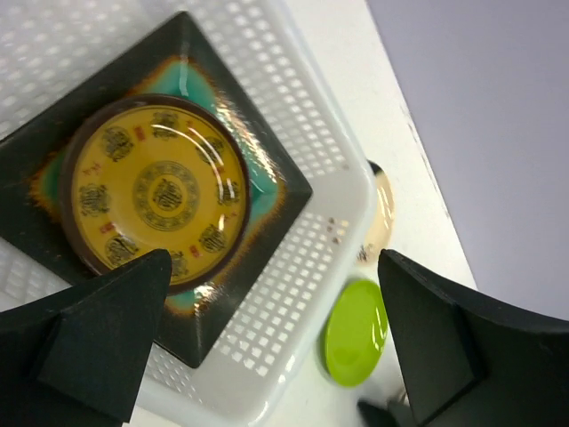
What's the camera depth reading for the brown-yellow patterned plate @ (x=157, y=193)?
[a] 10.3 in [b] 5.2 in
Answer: a
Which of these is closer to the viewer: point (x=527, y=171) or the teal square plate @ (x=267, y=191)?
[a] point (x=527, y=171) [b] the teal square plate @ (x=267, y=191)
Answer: b
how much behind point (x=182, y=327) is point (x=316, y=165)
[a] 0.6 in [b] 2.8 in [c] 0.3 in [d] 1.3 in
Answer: b
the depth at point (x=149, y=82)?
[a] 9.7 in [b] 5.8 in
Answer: a
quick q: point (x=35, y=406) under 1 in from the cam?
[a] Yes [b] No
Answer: b
